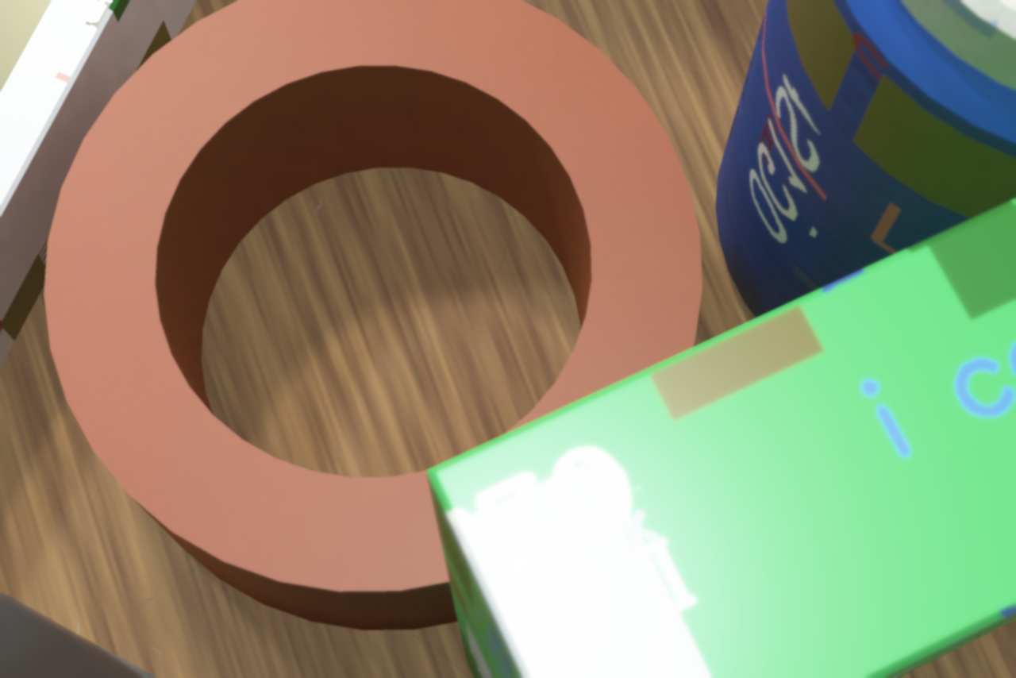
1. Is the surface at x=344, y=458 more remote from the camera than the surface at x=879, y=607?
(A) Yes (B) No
(A)
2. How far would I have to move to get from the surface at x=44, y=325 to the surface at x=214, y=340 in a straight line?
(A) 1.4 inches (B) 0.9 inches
(A)
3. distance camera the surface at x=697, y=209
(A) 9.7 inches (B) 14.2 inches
(B)
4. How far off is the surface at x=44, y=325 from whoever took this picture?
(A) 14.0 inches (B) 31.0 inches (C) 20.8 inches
(A)
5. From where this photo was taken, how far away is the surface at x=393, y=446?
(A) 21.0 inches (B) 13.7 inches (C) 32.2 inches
(B)
